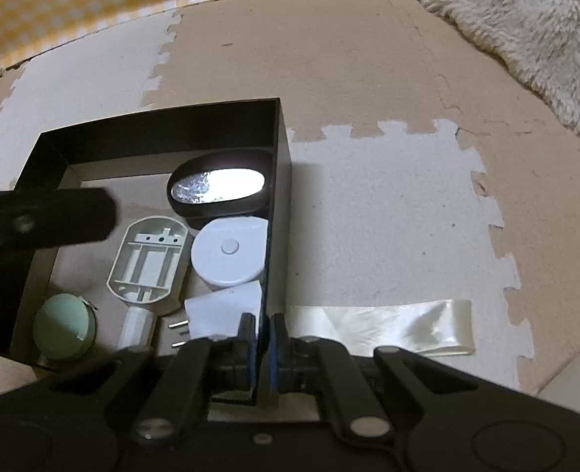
- Depth comparison between the black box located at <159, 122> and the white plug adapter located at <226, 309>: which is farther? Tell me briefly.
- It would be the black box.
- Find the depth of the spot at <87, 160>. Report lengths in centimetres. Tell me briefly.
- Its depth is about 27.1 cm.
- What's the straight distance from the spot at <402, 264> over to the grey plastic shell located at <149, 260>? Report lengths in centimetres. Tell me briefly.
- Estimated: 16.8 cm.
- Give me the depth of the grey plastic shell located at <149, 260>. Report lengths in centimetres. Tell me briefly.
- That's 23.5 cm.
